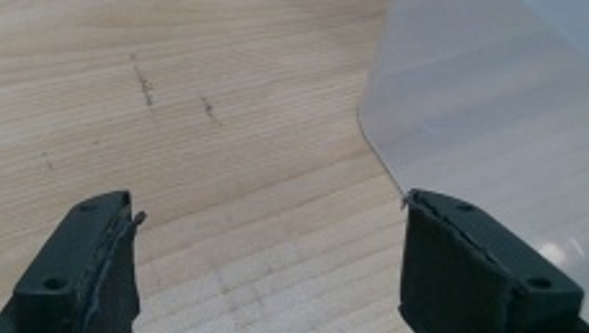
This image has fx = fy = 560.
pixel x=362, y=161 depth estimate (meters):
0.213
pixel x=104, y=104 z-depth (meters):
0.212
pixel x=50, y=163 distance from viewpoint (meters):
0.193
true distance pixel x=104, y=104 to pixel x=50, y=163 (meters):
0.033
